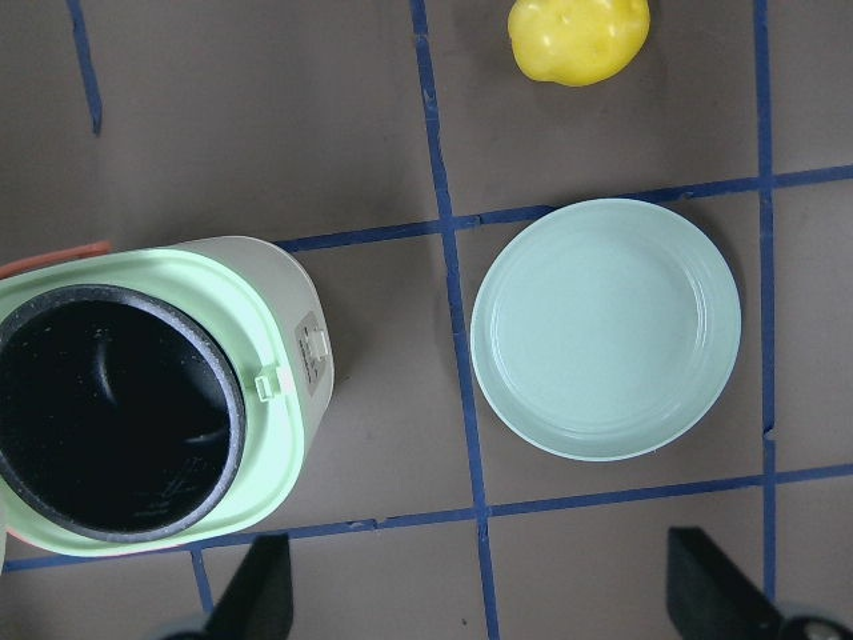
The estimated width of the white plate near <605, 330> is 21cm.
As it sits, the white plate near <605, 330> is 2cm tall.
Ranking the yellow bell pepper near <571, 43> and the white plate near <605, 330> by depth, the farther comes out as the white plate.
